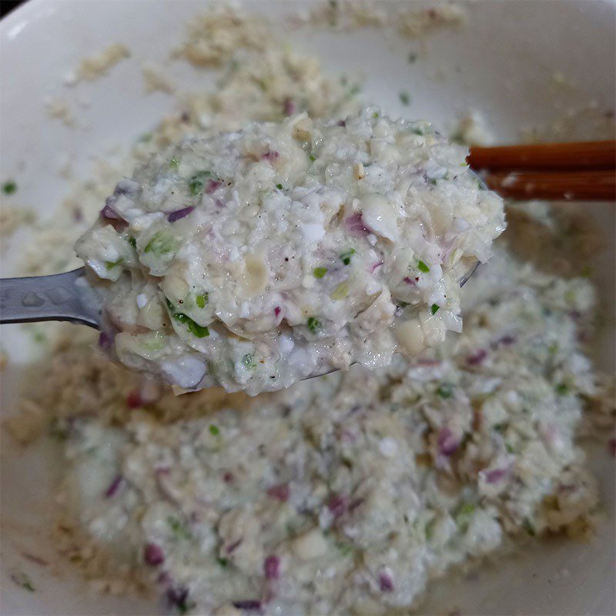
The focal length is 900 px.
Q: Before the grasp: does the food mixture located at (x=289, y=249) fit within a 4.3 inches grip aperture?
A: Yes
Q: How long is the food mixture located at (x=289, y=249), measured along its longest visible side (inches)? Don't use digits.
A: Three inches
